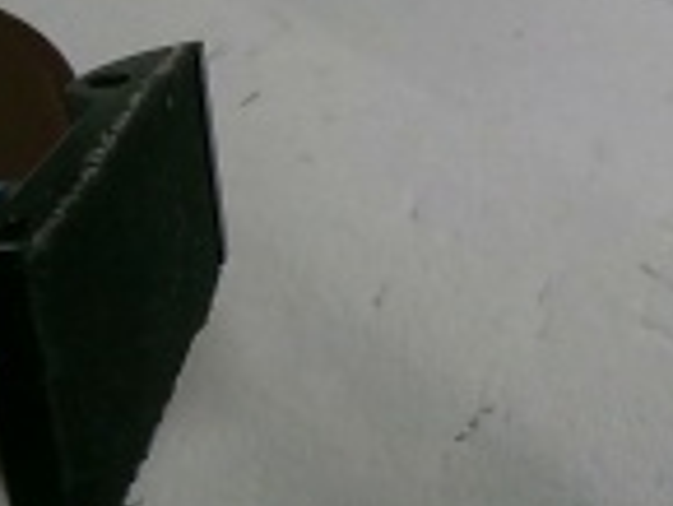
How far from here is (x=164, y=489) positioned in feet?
0.528

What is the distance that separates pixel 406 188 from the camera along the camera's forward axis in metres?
0.189

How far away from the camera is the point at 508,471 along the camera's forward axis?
0.158 metres

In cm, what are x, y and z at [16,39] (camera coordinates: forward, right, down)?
(17.5, -5.3, -3.6)

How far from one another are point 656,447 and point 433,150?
6.9 cm

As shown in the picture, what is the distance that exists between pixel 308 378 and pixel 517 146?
0.061 m

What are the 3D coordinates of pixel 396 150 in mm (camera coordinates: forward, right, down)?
(194, 12, -20)

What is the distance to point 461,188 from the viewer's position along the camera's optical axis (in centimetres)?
18.8

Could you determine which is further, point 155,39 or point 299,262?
point 155,39

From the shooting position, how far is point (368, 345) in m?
0.172

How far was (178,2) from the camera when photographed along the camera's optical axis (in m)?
0.219

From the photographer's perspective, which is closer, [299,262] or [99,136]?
[99,136]

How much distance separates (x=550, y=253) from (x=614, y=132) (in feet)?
0.105

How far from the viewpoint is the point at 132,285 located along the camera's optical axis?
0.094m

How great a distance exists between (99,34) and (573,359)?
119 mm

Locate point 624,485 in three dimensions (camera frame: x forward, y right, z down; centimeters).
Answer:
(15.6, 4.5, 3.6)

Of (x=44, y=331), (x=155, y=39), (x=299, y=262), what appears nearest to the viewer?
(x=44, y=331)

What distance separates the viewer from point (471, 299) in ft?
0.574

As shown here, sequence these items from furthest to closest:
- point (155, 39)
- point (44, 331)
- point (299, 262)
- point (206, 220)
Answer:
1. point (155, 39)
2. point (299, 262)
3. point (206, 220)
4. point (44, 331)

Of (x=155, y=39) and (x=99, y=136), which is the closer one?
(x=99, y=136)

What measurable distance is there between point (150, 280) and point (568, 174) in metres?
0.110

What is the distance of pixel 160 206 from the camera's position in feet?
0.330

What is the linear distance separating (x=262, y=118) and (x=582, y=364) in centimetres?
7.9
